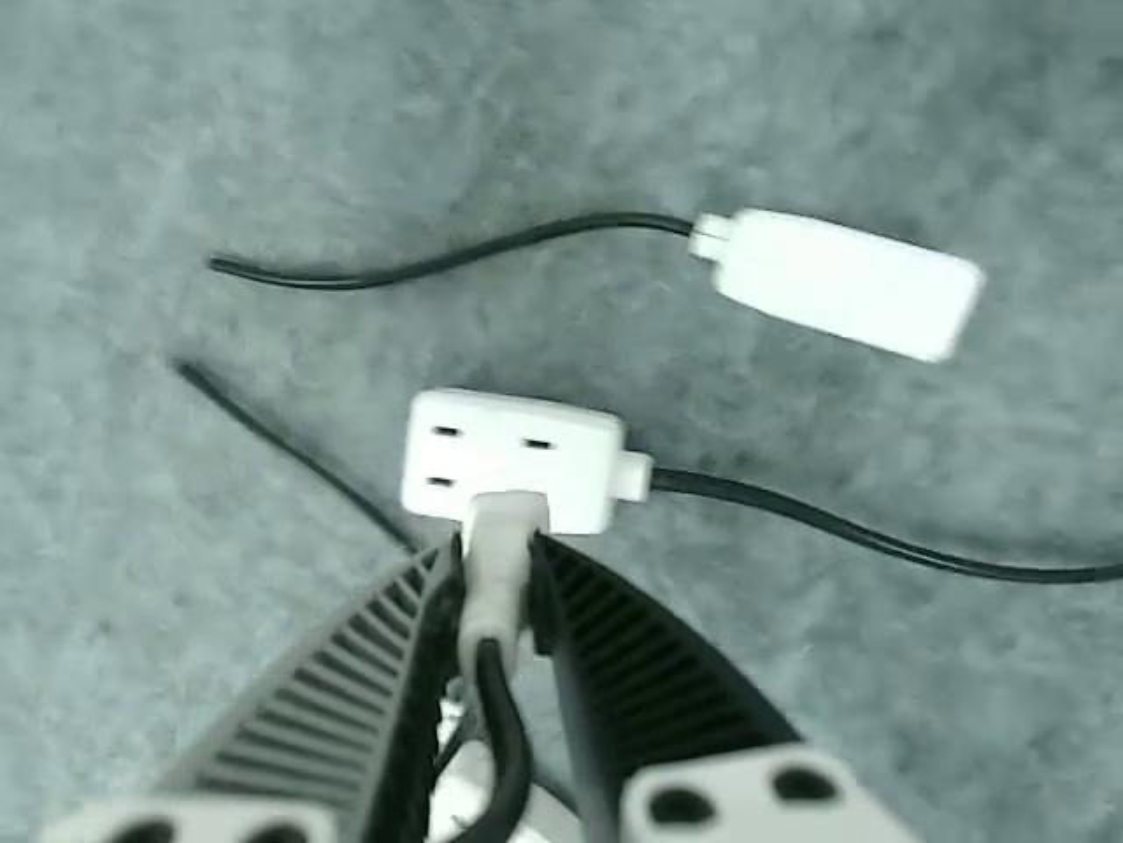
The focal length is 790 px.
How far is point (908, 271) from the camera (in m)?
0.158
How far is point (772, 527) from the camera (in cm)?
19.4
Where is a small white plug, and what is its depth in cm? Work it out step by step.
Location: (886, 294)
Endpoints: (692, 238), (967, 317)
Apparent span = √((967 - 692)² + (317 - 238)²) = 286 px
True span ≈ 5.9 cm
Depth = focal length × true span / apparent span = 790 × 5.9 / 286 = 16.3 cm
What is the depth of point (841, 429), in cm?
18.9
